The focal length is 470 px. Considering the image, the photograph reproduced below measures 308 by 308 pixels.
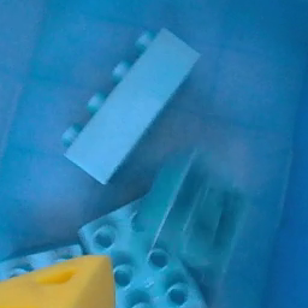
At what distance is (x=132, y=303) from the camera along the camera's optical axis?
19.2 centimetres

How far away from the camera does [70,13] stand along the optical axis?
21.6 cm

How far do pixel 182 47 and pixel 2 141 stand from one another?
86 mm

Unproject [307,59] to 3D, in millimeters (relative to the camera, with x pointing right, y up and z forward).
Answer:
(74, 45, 218)

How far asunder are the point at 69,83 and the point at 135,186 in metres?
0.05

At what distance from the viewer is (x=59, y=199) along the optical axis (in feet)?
0.70

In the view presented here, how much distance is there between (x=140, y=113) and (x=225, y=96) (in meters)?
0.05

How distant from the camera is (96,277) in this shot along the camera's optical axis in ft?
0.28

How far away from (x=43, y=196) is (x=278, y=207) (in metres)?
0.10

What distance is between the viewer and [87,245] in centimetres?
19.7

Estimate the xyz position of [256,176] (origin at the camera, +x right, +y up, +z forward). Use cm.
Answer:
(4.7, -1.0, 21.5)

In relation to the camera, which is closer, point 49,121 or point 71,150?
point 71,150

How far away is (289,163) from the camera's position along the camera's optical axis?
0.21 meters

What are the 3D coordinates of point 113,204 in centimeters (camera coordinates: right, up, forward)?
(-1.7, -2.2, 21.3)

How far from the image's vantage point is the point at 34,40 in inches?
8.31

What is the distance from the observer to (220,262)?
21.3 cm

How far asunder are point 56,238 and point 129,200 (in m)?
0.04

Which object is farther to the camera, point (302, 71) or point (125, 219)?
point (302, 71)

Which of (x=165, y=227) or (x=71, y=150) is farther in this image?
(x=165, y=227)

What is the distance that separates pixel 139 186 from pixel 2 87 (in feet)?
0.23

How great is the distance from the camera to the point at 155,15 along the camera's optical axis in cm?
21.7
